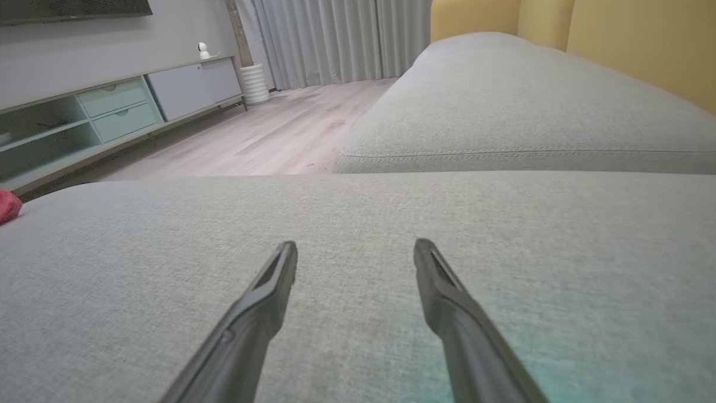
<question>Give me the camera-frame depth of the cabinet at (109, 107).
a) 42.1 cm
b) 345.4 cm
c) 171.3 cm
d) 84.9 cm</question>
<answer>c</answer>
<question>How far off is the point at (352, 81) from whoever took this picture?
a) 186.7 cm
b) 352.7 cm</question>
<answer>b</answer>
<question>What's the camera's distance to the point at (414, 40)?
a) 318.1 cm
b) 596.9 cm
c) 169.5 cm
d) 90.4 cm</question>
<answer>a</answer>
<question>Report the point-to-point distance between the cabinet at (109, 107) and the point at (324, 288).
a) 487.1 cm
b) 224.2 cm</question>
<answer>b</answer>
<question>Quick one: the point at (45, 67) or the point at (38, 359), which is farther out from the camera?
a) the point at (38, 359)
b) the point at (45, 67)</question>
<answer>b</answer>
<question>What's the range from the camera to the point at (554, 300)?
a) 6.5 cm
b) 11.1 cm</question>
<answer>b</answer>
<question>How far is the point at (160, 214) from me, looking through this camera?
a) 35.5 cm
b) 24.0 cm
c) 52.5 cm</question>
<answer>b</answer>
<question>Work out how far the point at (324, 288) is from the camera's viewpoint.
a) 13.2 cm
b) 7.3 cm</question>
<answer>a</answer>
